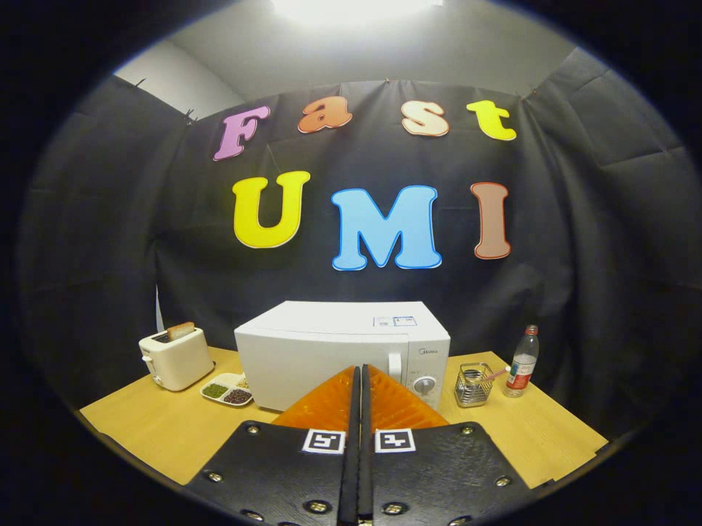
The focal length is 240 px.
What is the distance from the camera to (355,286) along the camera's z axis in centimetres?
77.8

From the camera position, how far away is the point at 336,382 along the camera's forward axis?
120mm

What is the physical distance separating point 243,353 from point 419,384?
1.077ft

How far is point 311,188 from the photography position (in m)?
0.797

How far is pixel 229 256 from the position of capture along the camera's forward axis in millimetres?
816

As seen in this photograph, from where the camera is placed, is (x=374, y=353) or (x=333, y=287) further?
(x=333, y=287)

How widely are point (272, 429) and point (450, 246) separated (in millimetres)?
754

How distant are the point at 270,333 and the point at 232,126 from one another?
1.082 m

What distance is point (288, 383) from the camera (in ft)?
1.265

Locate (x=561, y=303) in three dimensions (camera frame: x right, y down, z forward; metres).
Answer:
(0.705, 0.149, 0.564)

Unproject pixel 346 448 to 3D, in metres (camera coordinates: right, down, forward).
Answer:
(-0.003, 0.075, 0.059)

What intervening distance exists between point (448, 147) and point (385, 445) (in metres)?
0.913

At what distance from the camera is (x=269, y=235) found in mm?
808

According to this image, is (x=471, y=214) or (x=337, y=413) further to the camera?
(x=471, y=214)

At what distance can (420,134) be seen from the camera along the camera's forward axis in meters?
0.728

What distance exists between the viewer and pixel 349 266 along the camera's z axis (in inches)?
30.62

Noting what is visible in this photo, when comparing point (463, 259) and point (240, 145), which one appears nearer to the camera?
point (463, 259)
